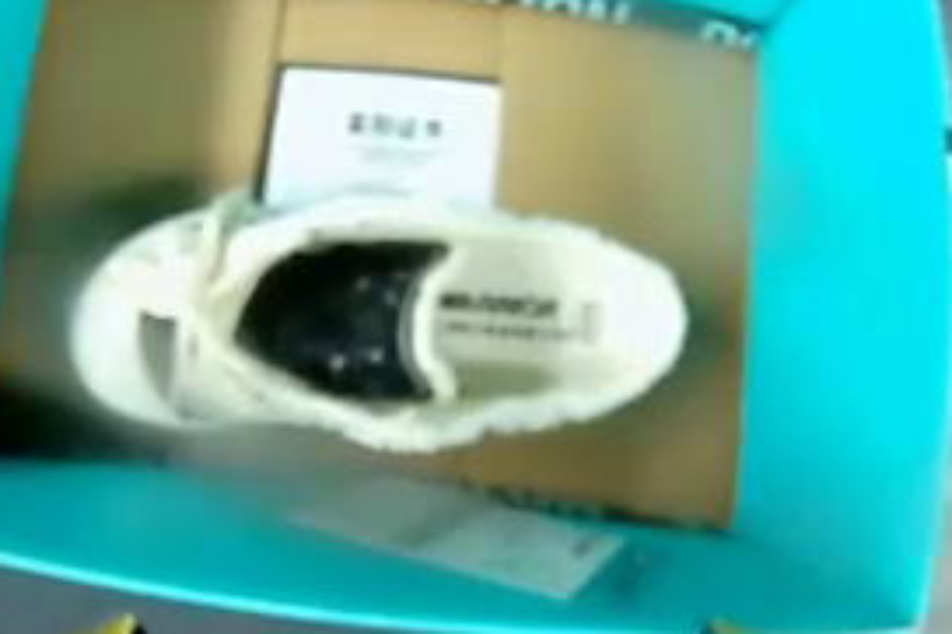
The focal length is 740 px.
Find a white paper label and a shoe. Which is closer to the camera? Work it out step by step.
White paper label: pixel (351, 127), depth ≈ 34.0 cm
Shoe: pixel (383, 320), depth ≈ 26.0 cm
Comparison: 26.0 < 34.0
Closer to the camera: shoe
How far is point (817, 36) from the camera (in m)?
0.270
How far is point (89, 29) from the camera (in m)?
0.337
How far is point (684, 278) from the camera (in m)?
0.338
